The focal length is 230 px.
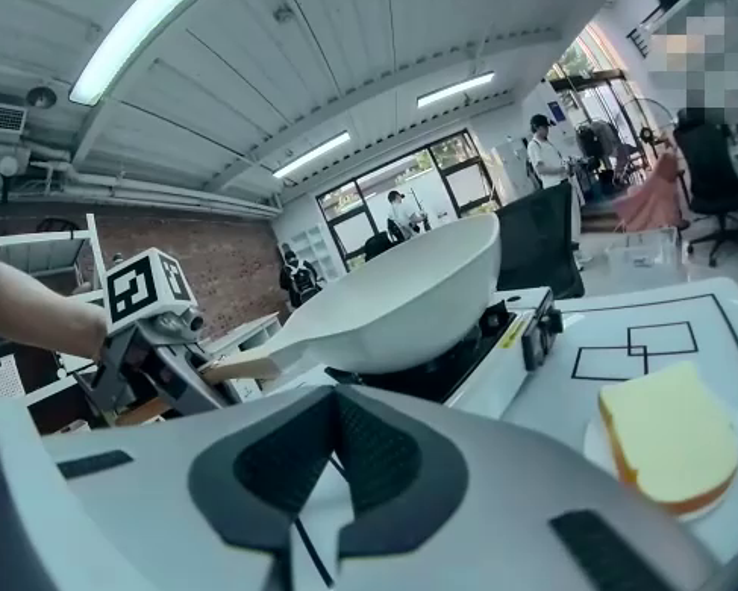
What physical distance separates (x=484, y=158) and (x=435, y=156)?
0.918 metres

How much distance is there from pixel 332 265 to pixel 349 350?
13.620ft

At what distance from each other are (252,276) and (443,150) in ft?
13.755

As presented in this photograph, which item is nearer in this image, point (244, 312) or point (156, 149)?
point (156, 149)

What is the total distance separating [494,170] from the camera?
11.748 ft

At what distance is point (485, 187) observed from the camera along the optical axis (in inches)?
156.16

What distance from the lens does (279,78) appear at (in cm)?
148.6

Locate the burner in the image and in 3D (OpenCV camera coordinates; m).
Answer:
[503,329], at (0.170, 0.045, 0.275)

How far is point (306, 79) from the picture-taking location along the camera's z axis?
1.657m

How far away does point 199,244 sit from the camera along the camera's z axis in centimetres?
243.6

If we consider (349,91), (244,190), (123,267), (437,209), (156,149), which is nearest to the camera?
(123,267)

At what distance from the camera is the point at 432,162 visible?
3.921 metres

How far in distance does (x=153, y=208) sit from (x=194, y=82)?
157.6 centimetres

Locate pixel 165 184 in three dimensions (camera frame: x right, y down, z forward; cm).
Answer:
(-259.4, -141.1, 203.3)

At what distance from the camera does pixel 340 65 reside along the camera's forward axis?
164.2cm

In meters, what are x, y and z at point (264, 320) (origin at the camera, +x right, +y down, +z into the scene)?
(-1.211, 0.312, 2.492)

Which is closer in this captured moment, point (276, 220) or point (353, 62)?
point (353, 62)

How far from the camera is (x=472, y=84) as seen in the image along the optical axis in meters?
2.143

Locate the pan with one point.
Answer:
(409,290)
